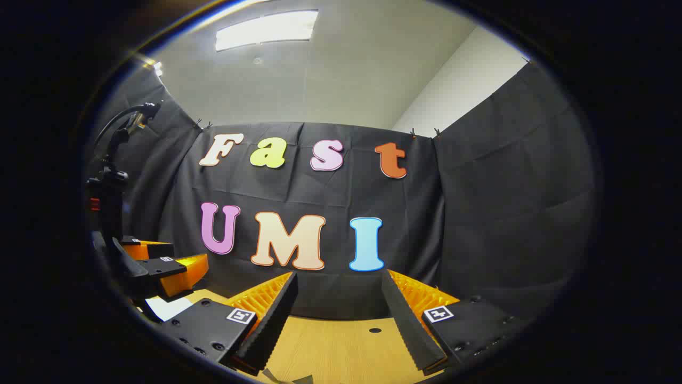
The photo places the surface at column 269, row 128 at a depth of 1050 millimetres.
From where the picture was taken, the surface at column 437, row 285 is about 736 millimetres away.
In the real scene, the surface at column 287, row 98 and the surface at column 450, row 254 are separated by 2668 millimetres, point to point.
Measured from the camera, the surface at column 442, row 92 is 1223 millimetres away.
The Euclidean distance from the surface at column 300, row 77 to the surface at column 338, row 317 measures 2616 millimetres.
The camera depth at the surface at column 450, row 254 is 744 millimetres.
